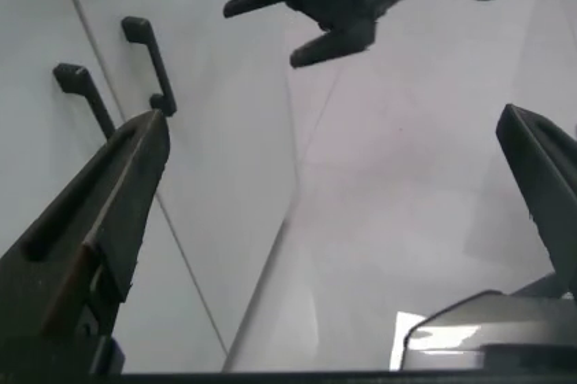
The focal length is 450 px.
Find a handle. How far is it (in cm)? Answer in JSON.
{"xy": [74, 80], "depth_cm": 32.4}
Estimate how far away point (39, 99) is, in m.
0.310
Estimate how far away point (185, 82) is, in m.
0.510
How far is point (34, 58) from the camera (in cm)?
30.2
